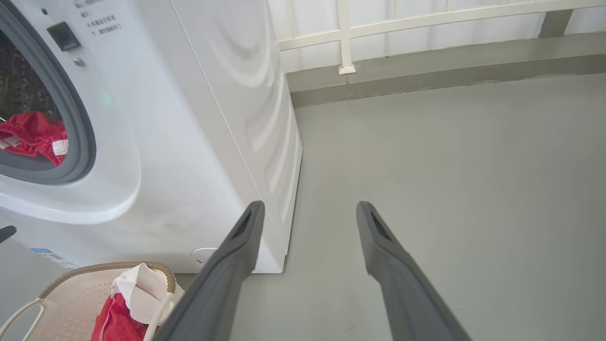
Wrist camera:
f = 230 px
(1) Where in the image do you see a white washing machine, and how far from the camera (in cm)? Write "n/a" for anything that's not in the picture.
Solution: (203, 118), 24.7 centimetres
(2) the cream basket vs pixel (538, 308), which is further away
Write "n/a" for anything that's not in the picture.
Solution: I'd go with the cream basket.
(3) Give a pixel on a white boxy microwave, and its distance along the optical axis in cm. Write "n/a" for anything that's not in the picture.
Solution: n/a
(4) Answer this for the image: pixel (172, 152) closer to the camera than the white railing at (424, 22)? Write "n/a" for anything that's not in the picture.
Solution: Yes
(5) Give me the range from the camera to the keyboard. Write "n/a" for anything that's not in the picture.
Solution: n/a
